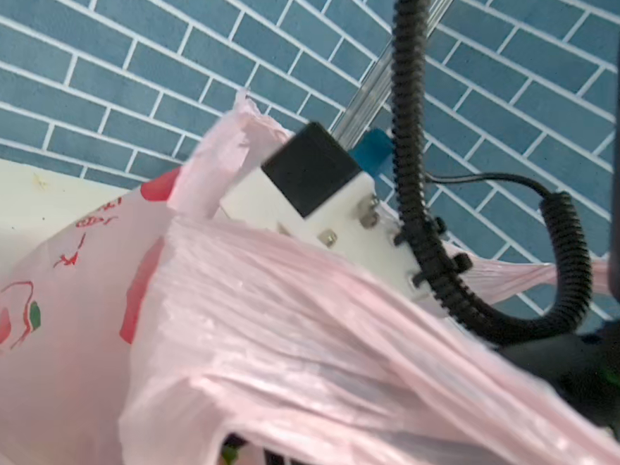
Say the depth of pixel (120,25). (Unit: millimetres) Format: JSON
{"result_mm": 553}
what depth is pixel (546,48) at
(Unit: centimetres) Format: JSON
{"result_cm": 75.8}
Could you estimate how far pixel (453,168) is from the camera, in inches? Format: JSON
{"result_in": 31.7}
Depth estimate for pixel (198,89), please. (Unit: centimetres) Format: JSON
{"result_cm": 66.8}
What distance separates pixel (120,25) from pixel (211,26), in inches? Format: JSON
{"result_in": 4.8}
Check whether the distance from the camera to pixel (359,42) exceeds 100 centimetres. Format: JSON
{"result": false}
